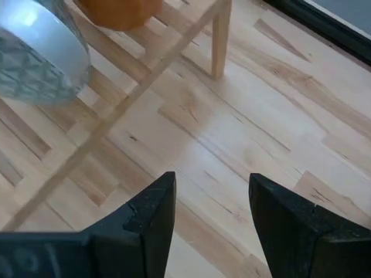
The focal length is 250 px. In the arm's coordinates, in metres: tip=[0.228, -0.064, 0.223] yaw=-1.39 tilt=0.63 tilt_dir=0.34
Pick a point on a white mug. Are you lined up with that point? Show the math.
White mug: pixel (10, 54)
Spot straight below the gripper: (218, 200)
Error right in the image: about -0.101 m
Error up in the image: about 0.063 m
Image right, in the arm's axes = (cos(yaw), sin(yaw)) = (cos(-1.39), sin(-1.39)) = (0.180, -0.984)
Image up, in the arm's axes = (-sin(yaw), cos(yaw)) = (0.984, 0.180)
Move = error right * image right + error up * image up = -0.101 * (0.180, -0.984) + 0.063 * (0.984, 0.180) = (0.044, 0.111) m
Target = tip + move = (0.228, -0.064) + (0.044, 0.111) = (0.272, 0.047) m
Length of the move = sqrt(0.044^2 + 0.111^2) = 0.119 m
Lined up (within 0.02 m)? 0.119 >= 0.02, so no
